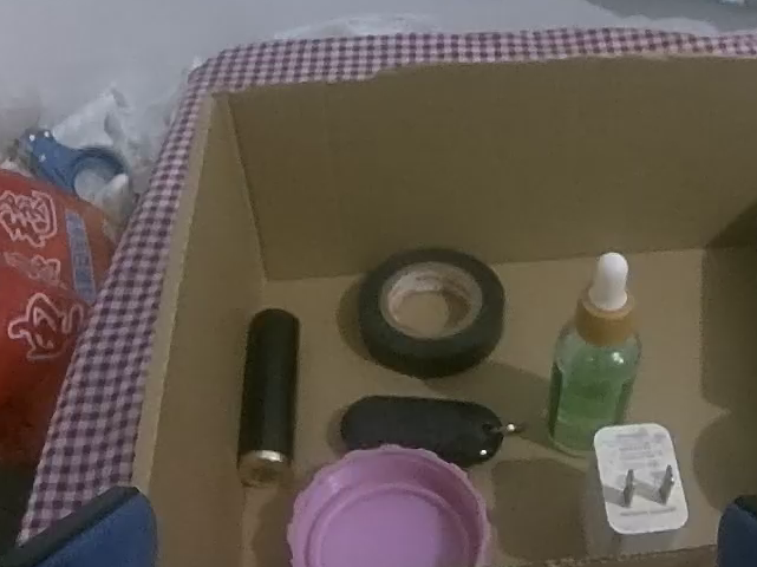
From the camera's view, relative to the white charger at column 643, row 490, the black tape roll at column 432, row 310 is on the left.
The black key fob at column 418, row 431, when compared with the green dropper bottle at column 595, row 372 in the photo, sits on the left.
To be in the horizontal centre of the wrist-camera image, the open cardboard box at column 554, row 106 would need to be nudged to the left.
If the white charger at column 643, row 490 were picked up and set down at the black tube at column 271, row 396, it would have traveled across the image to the left.
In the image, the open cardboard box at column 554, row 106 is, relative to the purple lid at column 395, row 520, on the right.
